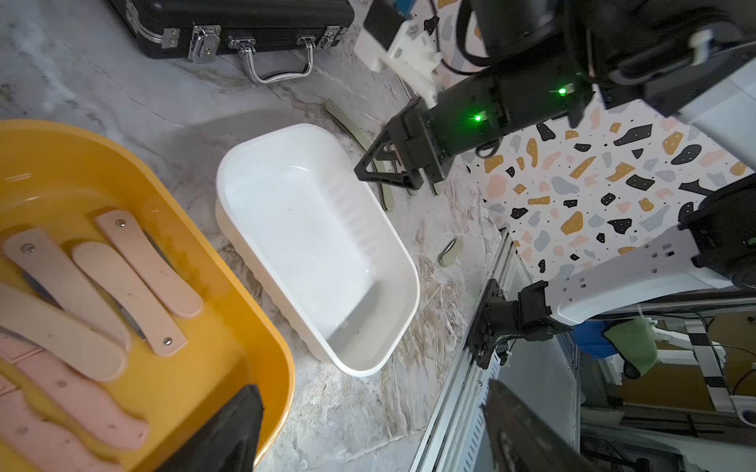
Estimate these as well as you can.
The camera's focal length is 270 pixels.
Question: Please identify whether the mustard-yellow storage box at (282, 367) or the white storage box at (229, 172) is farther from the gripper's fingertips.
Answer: the white storage box

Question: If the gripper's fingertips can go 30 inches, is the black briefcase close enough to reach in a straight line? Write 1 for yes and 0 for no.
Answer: 1

